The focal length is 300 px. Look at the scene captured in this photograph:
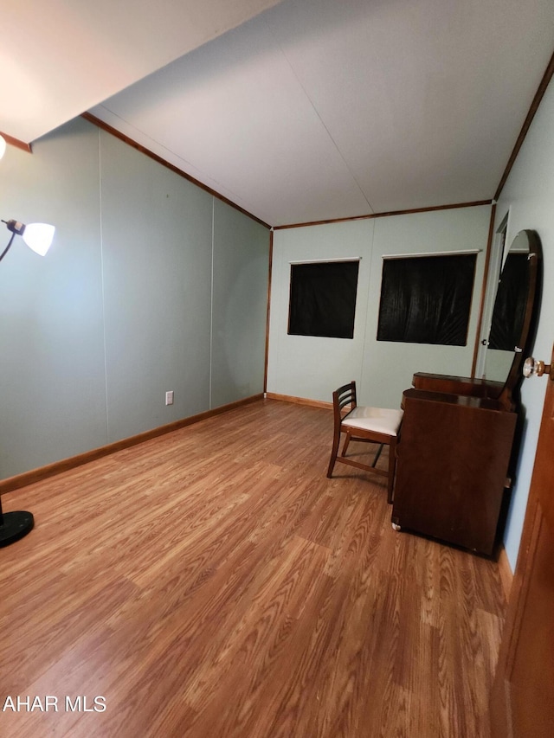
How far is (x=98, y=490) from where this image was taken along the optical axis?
1943 mm

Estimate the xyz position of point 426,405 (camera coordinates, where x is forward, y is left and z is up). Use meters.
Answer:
(1.54, -0.78, -0.19)

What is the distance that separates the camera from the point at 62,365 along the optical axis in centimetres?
207

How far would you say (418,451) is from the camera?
1.58 metres

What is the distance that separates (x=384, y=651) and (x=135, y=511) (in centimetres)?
141

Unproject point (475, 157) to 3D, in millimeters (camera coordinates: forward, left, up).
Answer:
(2295, -1534, 1637)

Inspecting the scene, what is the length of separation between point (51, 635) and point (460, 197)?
4.22 m

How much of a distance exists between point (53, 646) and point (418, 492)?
165 cm

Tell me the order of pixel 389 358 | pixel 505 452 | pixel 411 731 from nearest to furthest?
pixel 411 731 → pixel 505 452 → pixel 389 358

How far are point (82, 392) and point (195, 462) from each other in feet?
3.25

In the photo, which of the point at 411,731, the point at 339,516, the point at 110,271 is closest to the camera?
the point at 411,731

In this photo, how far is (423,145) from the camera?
86.4 inches

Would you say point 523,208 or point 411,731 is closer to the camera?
point 411,731

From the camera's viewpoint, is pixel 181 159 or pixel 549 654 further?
pixel 181 159

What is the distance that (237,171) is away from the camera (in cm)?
269

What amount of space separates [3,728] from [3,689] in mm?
114

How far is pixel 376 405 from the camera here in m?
3.68

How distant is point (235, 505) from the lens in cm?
184

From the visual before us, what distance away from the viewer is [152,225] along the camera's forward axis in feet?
8.38

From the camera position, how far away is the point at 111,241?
89.1 inches

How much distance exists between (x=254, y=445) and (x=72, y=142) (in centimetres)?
262

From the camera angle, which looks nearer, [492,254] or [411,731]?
[411,731]

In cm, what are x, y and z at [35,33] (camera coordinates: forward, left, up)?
(118, 96, 133)
